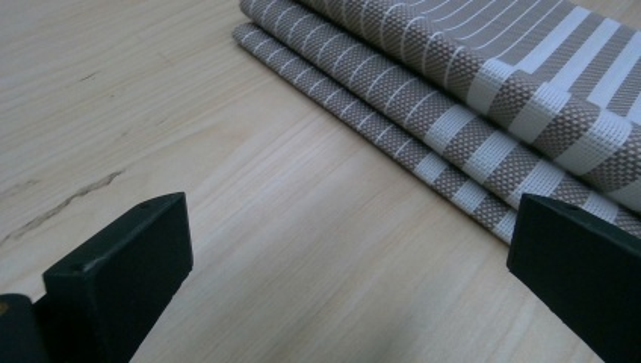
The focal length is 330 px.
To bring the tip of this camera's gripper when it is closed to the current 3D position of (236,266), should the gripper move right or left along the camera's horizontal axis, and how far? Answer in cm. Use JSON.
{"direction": "left", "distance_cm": 4.7}

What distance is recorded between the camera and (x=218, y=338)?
0.13 m

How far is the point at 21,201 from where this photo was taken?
0.519 feet

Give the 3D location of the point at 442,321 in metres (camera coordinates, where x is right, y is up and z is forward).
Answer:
(0.051, -0.058, 0.136)

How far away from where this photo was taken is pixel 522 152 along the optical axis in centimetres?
14.8

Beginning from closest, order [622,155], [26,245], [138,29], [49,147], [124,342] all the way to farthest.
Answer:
1. [124,342]
2. [622,155]
3. [26,245]
4. [49,147]
5. [138,29]

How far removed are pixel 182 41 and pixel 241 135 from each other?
3.83 inches

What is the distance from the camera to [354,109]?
18.3 centimetres

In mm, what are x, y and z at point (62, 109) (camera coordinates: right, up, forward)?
(-151, 42, 190)

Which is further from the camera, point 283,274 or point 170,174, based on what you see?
point 170,174

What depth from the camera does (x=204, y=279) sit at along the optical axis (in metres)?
0.14

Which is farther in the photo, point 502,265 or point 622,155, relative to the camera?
point 502,265

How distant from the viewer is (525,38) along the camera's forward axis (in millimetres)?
242

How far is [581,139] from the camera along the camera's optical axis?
0.12 metres

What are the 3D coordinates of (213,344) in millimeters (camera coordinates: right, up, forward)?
(-42, -64, 129)

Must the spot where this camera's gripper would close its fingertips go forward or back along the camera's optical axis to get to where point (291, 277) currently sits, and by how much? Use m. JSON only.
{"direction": "forward", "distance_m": 0.030}

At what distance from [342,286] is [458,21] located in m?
0.22

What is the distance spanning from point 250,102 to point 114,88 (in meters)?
0.09

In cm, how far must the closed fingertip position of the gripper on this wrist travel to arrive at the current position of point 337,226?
4.5

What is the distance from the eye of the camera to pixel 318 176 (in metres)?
0.17

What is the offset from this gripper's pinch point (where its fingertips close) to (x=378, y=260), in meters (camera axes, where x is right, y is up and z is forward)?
(0.017, -0.028, 0.035)

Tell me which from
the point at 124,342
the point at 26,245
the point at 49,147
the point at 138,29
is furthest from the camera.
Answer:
the point at 138,29

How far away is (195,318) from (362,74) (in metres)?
0.14

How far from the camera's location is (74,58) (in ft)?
0.70

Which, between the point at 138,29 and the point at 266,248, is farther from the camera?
the point at 138,29

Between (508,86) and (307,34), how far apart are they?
0.11 m
